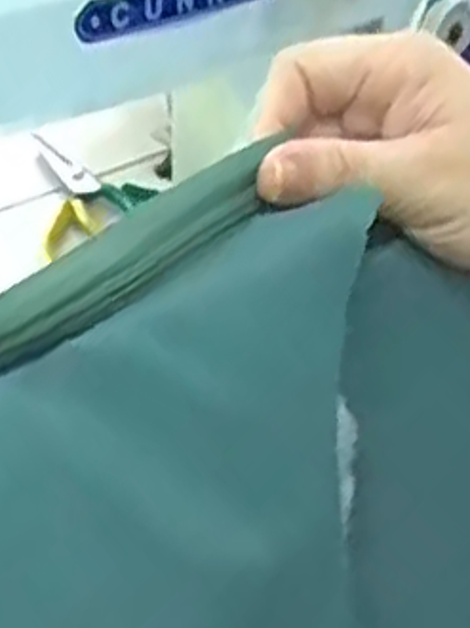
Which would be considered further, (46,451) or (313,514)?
(313,514)

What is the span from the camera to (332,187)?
0.325 meters

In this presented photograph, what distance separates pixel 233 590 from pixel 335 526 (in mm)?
37

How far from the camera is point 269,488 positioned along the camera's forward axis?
1.076 feet

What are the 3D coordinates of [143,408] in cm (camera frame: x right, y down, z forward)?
(-2.4, 2.5, 30.2)

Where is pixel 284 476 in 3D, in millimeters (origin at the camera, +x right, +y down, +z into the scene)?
(14, 47, 330)

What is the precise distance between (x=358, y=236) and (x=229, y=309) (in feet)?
0.137

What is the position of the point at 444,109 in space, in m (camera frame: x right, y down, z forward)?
(0.061, -0.060, 0.329)

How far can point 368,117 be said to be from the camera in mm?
344

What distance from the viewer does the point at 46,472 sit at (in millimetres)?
289

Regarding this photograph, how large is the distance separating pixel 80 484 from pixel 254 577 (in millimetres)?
66

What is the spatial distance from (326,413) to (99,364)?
2.95 inches

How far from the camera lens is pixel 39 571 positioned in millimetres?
294

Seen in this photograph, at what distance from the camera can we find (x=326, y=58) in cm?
33.6

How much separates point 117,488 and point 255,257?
0.073 m

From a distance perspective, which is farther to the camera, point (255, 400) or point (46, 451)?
point (255, 400)

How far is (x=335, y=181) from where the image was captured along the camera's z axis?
325 mm

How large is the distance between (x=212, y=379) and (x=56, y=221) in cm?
39.7

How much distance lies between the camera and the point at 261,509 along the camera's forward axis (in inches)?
12.94

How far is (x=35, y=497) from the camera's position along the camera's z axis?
0.949 ft
